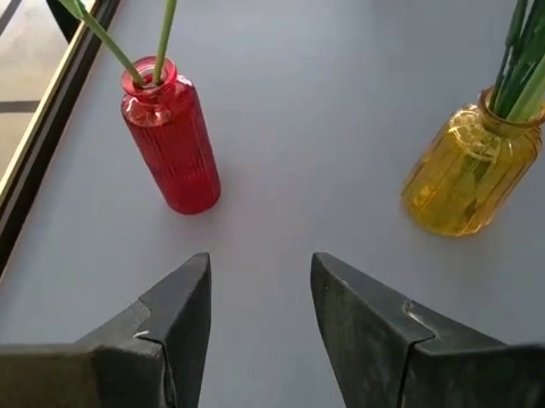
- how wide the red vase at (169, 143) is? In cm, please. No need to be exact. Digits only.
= 5
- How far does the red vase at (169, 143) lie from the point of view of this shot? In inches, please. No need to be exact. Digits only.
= 10
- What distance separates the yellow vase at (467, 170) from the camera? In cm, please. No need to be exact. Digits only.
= 24
